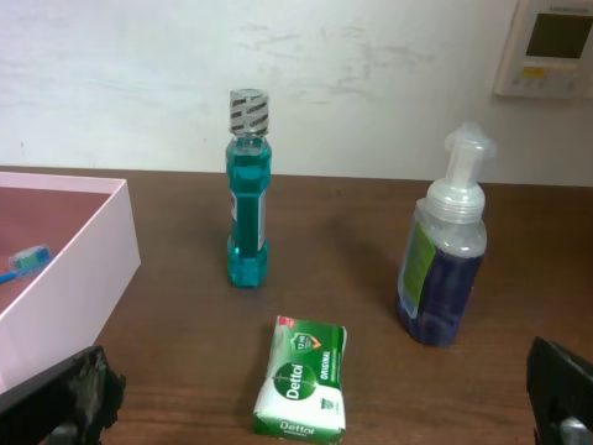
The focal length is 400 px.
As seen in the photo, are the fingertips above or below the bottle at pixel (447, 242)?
In the photo, the fingertips are below the bottle at pixel (447, 242).
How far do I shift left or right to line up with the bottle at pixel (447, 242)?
10.5 centimetres right, roughly.
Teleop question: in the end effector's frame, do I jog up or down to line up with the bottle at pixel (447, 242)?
For pointing at the bottle at pixel (447, 242), the required vertical shift in the gripper's frame is down.
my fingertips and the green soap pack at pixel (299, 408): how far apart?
About 16.7 centimetres from the green soap pack at pixel (299, 408).
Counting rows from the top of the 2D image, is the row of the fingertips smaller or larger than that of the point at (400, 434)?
The row number is smaller for the fingertips.
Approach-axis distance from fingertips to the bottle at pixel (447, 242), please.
The bottle at pixel (447, 242): 19.0 centimetres.
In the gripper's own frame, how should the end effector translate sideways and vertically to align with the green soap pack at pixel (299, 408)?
The in-plane displacement from the gripper axis to the green soap pack at pixel (299, 408) amounts to 0.3 centimetres left and 13.3 centimetres down.
